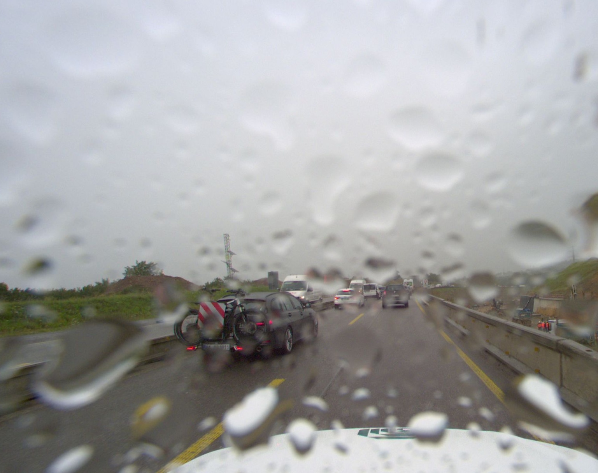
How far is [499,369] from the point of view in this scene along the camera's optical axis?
5904 millimetres

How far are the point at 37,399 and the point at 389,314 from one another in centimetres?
2031

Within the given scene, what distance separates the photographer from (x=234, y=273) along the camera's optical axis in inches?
292

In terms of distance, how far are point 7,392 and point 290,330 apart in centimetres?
421

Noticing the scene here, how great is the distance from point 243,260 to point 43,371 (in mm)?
3379

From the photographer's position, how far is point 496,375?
19.6ft

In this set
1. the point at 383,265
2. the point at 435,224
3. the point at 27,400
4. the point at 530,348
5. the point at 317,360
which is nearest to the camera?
the point at 530,348

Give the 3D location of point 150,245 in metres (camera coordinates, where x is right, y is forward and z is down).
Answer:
(-2.41, 7.22, 0.19)

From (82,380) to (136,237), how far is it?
2459mm

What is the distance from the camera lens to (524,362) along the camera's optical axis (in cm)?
486

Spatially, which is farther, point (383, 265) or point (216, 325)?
point (383, 265)

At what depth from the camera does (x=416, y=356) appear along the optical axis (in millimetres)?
7531

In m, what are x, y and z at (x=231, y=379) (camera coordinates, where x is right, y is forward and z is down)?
(-1.15, 6.94, 2.53)

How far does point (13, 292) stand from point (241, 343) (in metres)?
97.8

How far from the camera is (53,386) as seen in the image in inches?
259

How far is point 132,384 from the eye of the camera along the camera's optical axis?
6.79 metres

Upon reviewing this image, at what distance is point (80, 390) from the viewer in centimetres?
675

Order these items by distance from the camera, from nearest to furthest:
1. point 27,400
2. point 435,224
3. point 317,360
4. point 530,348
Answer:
point 530,348 < point 27,400 < point 317,360 < point 435,224

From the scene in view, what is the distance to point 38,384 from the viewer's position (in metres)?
6.45

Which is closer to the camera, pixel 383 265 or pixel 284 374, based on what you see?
pixel 284 374

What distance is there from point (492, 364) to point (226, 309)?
5068 mm

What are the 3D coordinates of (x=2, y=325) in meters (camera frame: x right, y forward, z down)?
(-15.08, 23.45, 4.83)

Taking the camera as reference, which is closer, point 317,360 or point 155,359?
point 155,359
